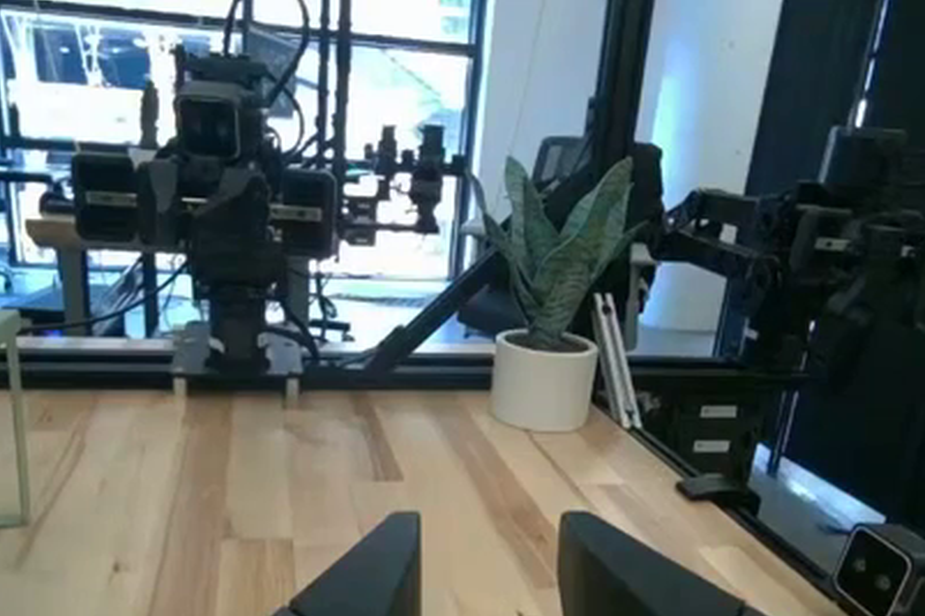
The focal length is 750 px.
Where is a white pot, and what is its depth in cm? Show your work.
Pixel: (543, 379)
Endpoints: (495, 377), (591, 386)
Size in the image = sqrt((591 - 495)^2 + (386 - 377)^2) = 96 px
True size ≈ 8.9 cm
Depth = focal length * true size / size in the image = 750 * 8.9 / 96 = 69.5 cm
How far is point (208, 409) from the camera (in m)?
0.686
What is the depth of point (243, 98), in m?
0.541
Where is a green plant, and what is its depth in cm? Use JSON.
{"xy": [563, 254], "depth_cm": 64.5}
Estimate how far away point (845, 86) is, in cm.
239.0
